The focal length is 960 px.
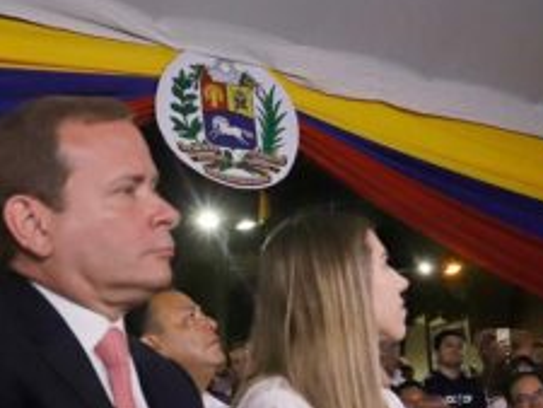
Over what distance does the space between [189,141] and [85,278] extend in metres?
2.19

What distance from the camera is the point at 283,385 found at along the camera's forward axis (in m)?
1.53

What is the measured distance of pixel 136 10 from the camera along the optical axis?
3628 millimetres

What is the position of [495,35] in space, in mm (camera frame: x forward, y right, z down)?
(4301, 939, -710)

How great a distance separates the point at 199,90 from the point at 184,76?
0.26ft

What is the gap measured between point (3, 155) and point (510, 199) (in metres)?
3.40

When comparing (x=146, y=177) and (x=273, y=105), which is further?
(x=273, y=105)

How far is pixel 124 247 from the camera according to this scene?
144 centimetres

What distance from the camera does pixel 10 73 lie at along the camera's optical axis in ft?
10.4

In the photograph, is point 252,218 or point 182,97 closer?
point 182,97

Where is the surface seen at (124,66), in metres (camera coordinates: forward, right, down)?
(3.50, -0.54, -0.50)

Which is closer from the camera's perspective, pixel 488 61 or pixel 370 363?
pixel 370 363

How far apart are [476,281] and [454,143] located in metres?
10.6

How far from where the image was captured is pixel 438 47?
430 cm

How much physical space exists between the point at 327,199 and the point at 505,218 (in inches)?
150

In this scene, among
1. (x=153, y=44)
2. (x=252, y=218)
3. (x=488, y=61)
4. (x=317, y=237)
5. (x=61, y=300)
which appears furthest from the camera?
(x=252, y=218)

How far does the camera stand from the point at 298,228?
1758 millimetres

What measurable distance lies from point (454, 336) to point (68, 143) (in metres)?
5.36

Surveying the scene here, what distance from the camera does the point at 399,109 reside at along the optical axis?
432 centimetres

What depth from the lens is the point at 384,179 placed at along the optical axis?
165 inches

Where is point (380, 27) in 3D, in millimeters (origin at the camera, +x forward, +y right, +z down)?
(4093, 432, -715)

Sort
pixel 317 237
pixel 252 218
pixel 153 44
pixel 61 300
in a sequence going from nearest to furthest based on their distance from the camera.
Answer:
pixel 61 300 < pixel 317 237 < pixel 153 44 < pixel 252 218

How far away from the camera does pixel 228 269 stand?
9393mm
